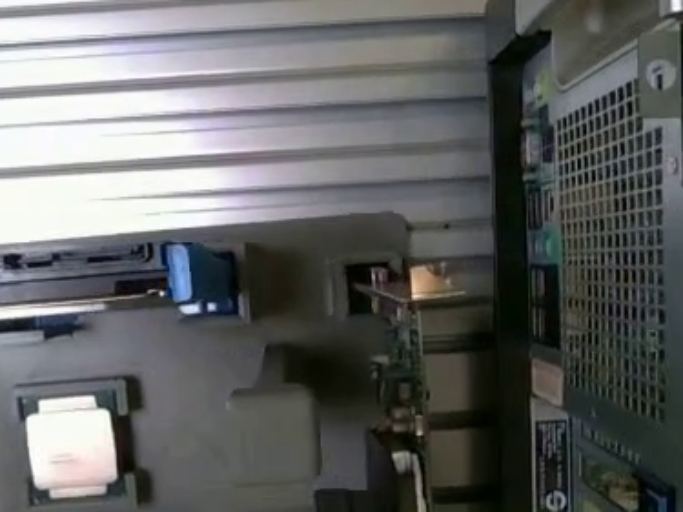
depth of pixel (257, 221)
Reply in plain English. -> Pixel (257, 221) sits about 0.355 m away.
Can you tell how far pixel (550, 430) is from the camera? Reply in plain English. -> Roughly 0.341 m.
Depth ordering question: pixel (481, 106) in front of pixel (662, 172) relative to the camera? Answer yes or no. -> No.
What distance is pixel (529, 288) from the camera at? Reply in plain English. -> Approximately 0.341 m.
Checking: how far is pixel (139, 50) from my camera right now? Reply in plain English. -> It's about 0.351 m away.
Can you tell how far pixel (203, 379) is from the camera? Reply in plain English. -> Roughly 0.342 m.
